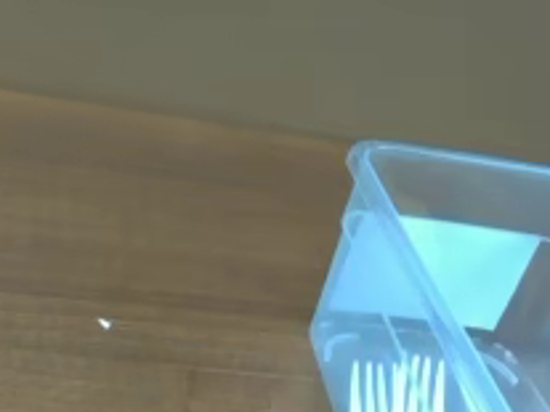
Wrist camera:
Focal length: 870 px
Input: Compute the depth of the spot at (x=213, y=118) in camera coordinates.
1: 136 centimetres
2: 63 centimetres
Output: 2
Input: Between the spot at (x=120, y=198) and the spot at (x=269, y=299), what's the distance?
1: 6 centimetres
2: 11 centimetres
3: 3 centimetres
Output: 2
Input: What's the distance from my viewpoint to the spot at (x=532, y=410)?
1: 12 centimetres
2: 43 centimetres
3: 23 centimetres
Output: 2
